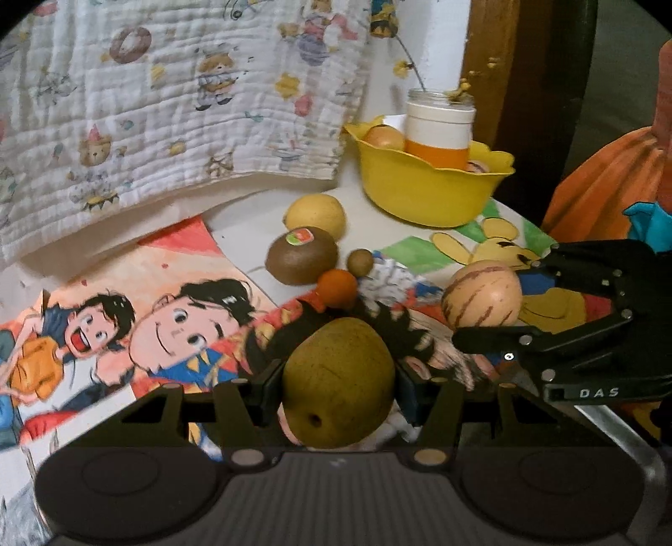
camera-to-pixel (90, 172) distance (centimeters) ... 18.0
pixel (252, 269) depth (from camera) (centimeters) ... 29.4
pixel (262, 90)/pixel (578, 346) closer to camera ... pixel (578, 346)
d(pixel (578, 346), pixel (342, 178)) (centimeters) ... 37.9
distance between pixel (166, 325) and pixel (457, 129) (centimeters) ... 35.2
